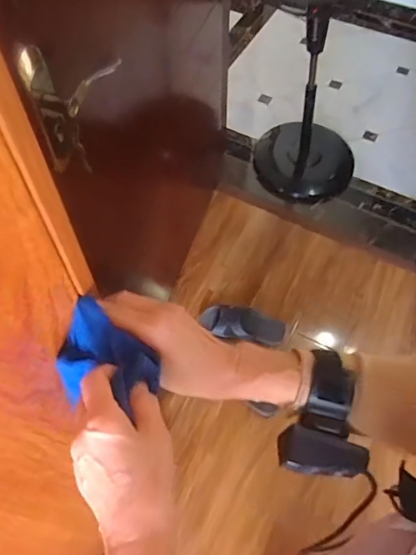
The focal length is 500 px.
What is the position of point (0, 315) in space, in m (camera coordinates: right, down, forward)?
(-0.151, 0.026, 0.366)

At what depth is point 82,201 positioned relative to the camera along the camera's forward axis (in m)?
2.07

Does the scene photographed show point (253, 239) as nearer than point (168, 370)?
No

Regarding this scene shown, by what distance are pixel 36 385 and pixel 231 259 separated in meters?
1.24

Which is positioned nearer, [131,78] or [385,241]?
[385,241]

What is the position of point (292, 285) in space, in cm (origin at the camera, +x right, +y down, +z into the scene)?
(27.4, 2.2, 163.6)

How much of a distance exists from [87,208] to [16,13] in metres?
0.84

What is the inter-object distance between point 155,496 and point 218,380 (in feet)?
0.38

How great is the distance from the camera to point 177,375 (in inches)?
16.87

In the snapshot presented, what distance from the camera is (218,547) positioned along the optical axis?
4.180 ft

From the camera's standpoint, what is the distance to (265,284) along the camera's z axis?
164.9 centimetres

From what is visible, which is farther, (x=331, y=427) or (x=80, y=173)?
(x=80, y=173)

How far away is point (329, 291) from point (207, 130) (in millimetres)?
991

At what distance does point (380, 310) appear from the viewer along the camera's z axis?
1.60 meters

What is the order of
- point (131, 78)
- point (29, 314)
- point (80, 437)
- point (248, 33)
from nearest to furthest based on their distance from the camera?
point (80, 437) → point (29, 314) → point (131, 78) → point (248, 33)

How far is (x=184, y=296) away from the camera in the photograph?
1.61 metres

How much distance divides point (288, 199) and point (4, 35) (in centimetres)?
134.8

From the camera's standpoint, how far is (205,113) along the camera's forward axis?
2165mm

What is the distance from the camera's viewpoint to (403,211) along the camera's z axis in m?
1.79

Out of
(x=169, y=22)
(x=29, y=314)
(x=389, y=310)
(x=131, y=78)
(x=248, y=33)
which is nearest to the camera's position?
(x=29, y=314)

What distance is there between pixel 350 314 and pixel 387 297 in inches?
5.29

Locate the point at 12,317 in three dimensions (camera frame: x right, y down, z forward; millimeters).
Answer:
(-148, 29, 379)

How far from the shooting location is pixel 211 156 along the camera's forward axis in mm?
2126
